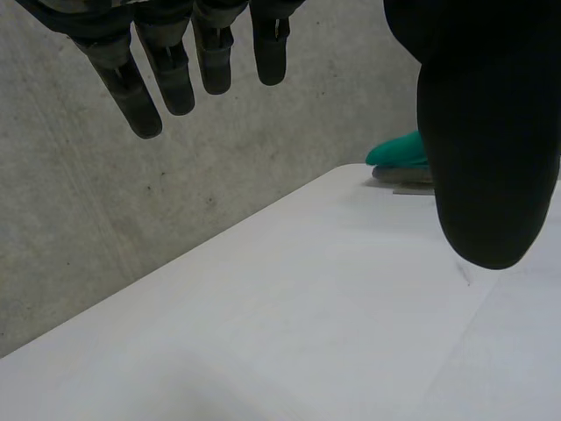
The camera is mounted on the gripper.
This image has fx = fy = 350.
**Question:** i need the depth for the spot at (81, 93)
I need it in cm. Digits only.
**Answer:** 57.2

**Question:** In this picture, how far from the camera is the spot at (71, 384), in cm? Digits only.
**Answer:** 41.8

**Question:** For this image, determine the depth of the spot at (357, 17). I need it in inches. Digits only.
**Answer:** 39.9

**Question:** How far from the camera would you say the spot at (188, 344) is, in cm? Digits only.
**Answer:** 42.6

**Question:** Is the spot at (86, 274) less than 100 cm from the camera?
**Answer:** yes

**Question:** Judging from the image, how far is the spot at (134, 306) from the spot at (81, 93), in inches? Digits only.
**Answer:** 14.4

